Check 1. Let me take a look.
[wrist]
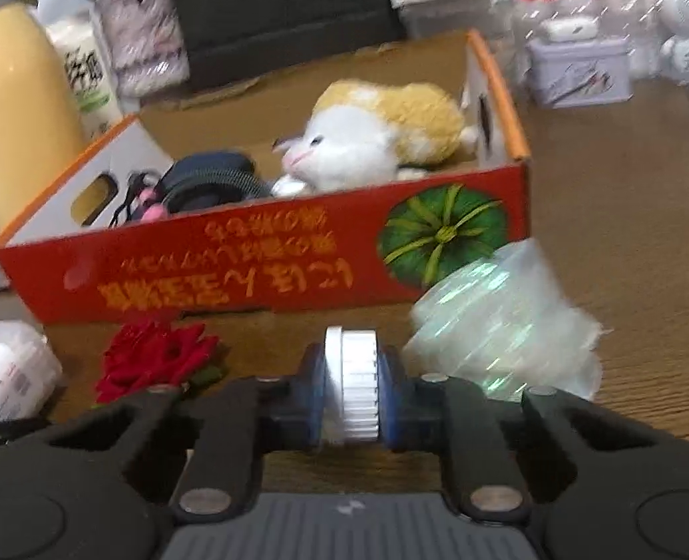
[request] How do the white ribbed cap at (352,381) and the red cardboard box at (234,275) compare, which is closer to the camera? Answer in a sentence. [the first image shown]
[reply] That's the white ribbed cap.
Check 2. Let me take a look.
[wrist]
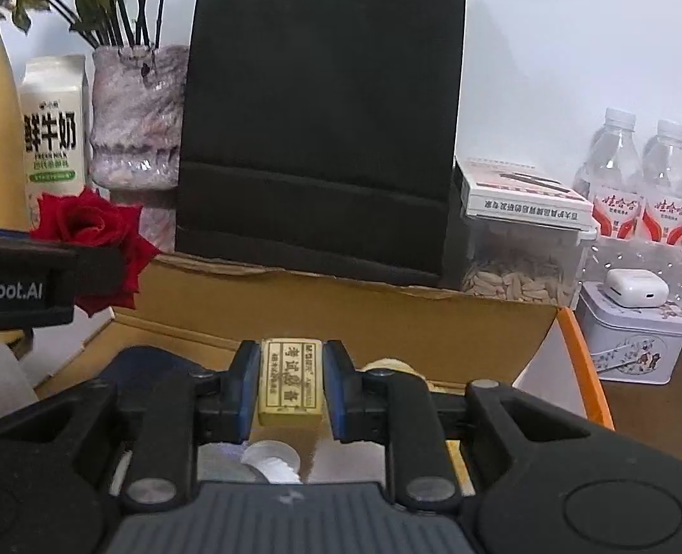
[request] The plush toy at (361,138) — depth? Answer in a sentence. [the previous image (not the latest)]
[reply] That's 0.260 m.
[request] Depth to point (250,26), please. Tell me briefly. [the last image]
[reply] Roughly 0.372 m.
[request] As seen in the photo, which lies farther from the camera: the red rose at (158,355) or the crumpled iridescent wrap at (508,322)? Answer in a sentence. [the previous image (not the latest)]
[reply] That would be the red rose.
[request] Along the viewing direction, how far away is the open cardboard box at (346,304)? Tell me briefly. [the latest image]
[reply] Roughly 0.287 m.
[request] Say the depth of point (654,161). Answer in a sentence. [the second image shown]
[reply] Its depth is about 0.398 m.
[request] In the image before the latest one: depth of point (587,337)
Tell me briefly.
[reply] 0.145 m, roughly.
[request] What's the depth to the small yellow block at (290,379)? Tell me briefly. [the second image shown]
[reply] Depth: 0.119 m.
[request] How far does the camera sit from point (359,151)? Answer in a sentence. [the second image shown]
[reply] It's 0.382 m away.
